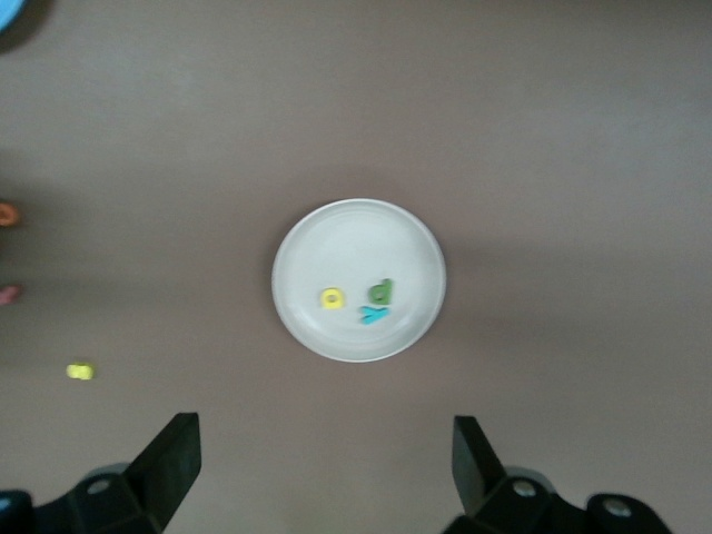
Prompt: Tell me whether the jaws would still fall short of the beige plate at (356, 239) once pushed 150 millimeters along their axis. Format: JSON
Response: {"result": true}

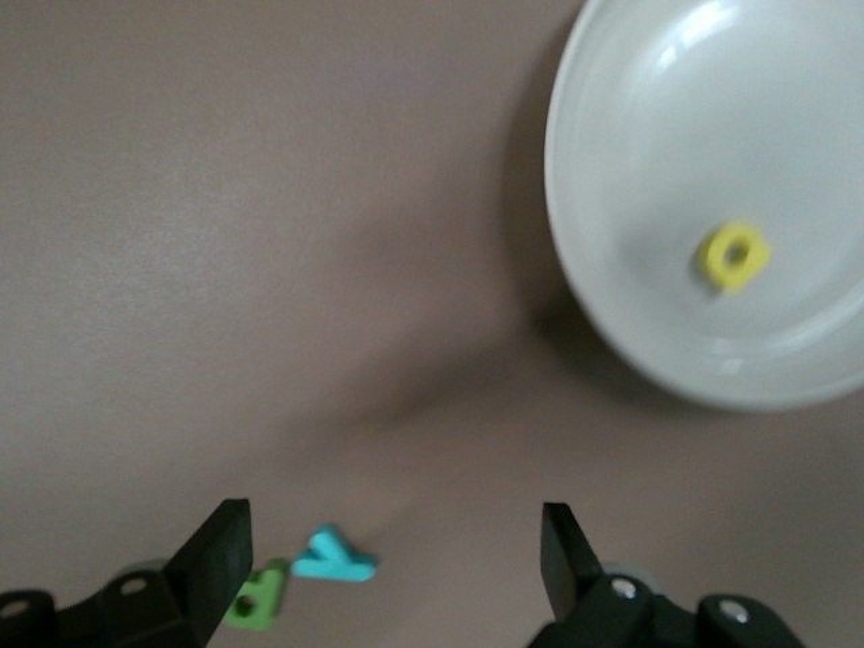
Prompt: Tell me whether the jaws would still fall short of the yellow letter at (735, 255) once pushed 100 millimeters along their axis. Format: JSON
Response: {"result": false}

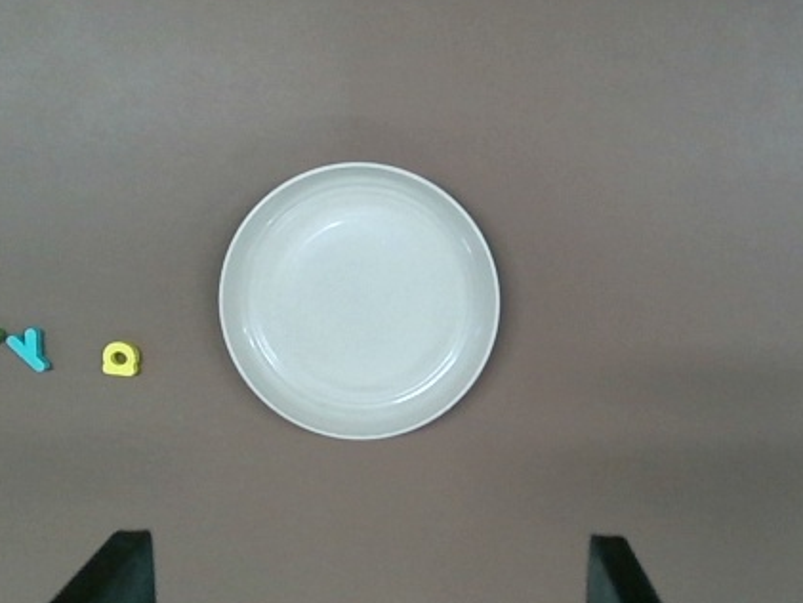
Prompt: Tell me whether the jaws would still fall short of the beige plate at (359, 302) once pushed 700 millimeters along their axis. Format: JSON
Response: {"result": false}

